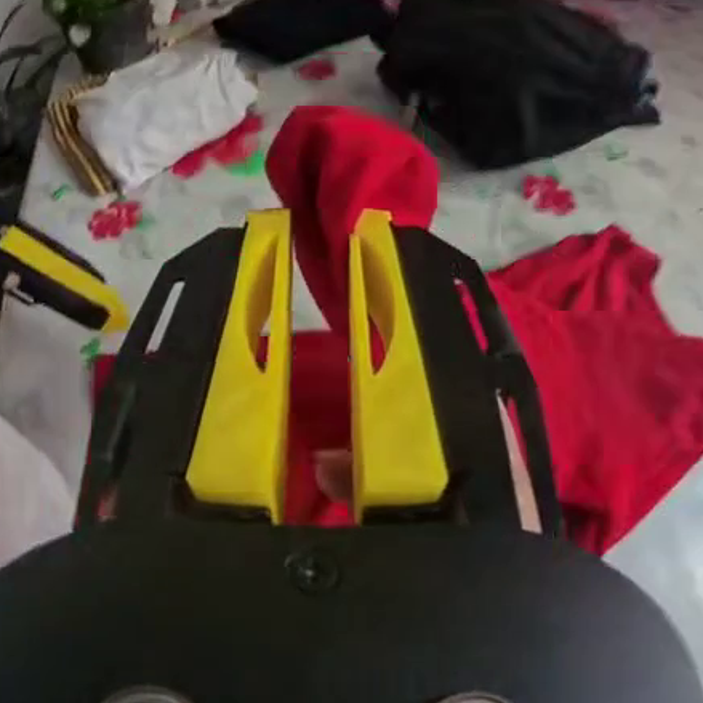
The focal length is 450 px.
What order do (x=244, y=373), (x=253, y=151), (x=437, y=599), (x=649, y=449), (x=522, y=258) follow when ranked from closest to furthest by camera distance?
(x=437, y=599)
(x=244, y=373)
(x=649, y=449)
(x=522, y=258)
(x=253, y=151)

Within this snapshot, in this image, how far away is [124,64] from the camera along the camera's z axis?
0.747 metres

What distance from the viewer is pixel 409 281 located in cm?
9.5

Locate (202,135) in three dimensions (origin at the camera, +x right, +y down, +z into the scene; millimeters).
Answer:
(-225, -319, 596)

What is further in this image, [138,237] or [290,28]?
[290,28]

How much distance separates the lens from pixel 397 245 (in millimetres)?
101

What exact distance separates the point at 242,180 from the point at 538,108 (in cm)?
40.4

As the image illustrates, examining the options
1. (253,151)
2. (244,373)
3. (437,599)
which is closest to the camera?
(437,599)

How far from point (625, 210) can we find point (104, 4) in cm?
93.5

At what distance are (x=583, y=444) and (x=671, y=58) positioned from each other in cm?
100.5

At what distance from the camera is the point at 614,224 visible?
1.658 feet

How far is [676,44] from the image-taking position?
808 mm

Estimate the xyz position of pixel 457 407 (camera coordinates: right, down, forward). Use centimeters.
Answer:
(1.8, 1.0, 7.6)

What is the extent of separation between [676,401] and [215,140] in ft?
2.267

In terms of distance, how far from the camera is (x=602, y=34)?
0.421 metres

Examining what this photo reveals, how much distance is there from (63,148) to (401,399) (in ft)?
2.655

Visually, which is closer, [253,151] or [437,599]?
[437,599]

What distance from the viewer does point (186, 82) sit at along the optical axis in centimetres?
57.0

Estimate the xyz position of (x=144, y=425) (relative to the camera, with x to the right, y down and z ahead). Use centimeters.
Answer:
(-3.3, 1.4, 7.1)

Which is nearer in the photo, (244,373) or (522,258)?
(244,373)

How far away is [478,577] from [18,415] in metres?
0.503

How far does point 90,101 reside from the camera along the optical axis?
1.919ft

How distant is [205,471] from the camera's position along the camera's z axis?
67 mm
